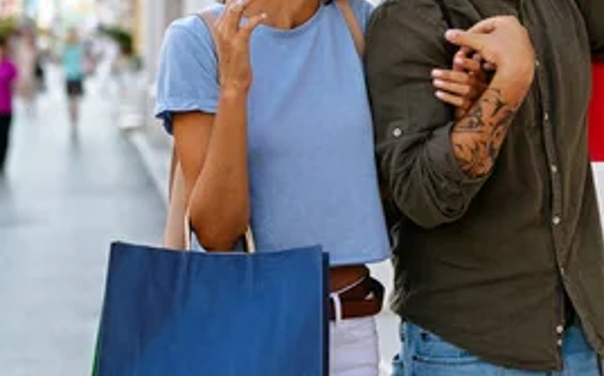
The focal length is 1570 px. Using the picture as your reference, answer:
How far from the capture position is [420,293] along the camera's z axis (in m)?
2.85

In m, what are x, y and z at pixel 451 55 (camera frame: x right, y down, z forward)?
(0.26, -0.23, 2.73)

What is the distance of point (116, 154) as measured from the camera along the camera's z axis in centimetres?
2238

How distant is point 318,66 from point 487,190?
1.22ft

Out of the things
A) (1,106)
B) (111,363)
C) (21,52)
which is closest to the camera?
(111,363)

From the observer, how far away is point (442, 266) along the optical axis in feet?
9.24

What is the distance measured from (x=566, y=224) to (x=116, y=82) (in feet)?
185

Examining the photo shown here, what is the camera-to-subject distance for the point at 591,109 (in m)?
3.08

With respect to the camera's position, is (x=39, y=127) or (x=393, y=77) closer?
(x=393, y=77)

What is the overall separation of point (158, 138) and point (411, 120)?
20.3 metres

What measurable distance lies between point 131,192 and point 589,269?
13.8 meters

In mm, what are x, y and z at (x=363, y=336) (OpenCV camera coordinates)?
(112, 268, 2854)

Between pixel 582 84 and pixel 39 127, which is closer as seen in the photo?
pixel 582 84

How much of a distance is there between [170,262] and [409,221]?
21.4 inches

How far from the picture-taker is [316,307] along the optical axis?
8.30ft

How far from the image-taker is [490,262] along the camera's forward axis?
278cm

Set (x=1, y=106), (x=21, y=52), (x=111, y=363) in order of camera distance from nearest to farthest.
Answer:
(x=111, y=363) → (x=1, y=106) → (x=21, y=52)

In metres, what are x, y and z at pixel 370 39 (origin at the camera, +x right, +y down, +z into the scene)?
(0.12, -0.27, 2.82)

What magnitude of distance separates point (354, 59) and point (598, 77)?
1.79 feet

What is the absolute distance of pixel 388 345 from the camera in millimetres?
6107

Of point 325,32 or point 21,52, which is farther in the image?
point 21,52

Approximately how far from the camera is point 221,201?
2678 millimetres

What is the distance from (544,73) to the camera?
2.78m
